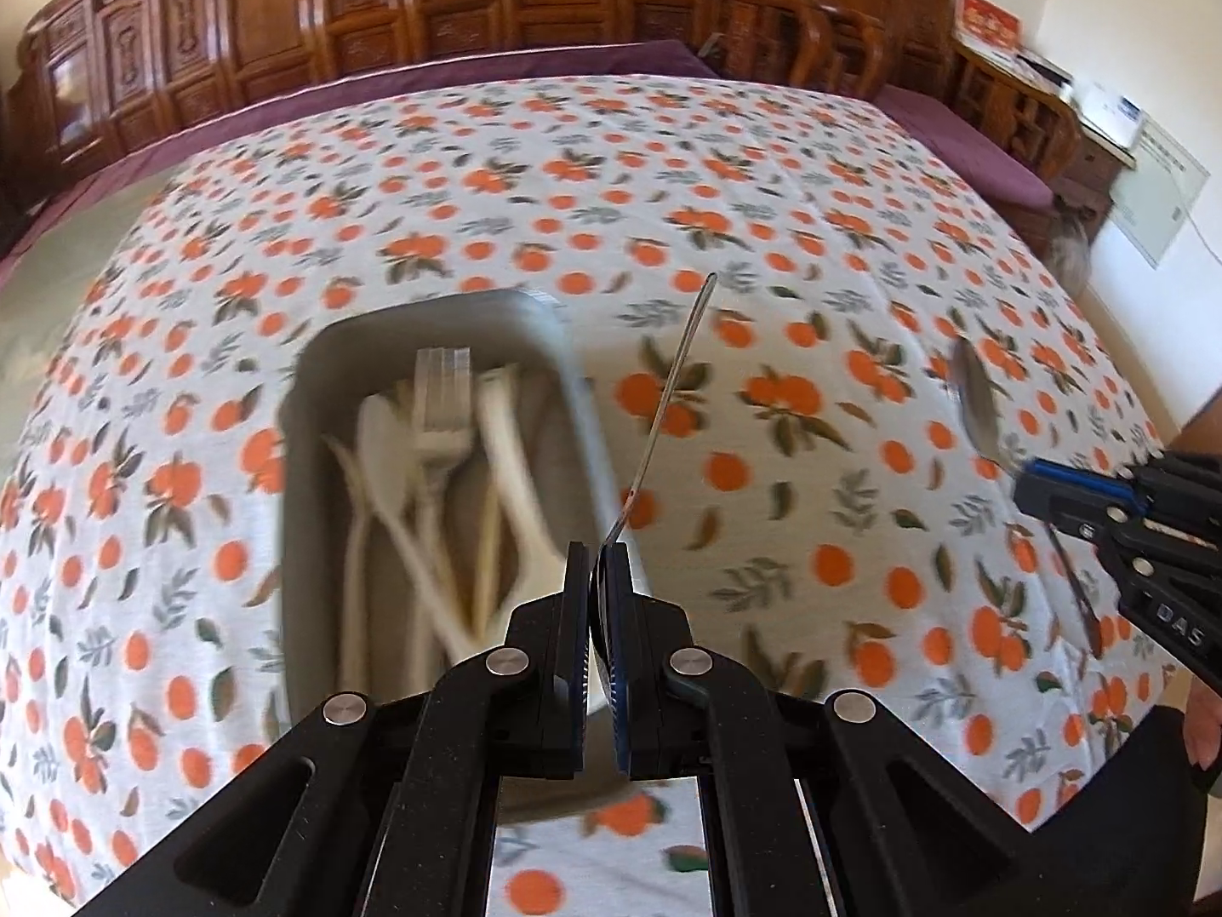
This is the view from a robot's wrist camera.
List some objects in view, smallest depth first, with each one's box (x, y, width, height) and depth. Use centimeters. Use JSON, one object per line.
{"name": "wooden spoon", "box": [477, 367, 88, 278], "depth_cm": 20.0}
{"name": "gray plastic tray", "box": [280, 290, 340, 530], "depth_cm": 23.2}
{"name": "purple seat cushion", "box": [875, 85, 179, 125], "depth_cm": 76.5}

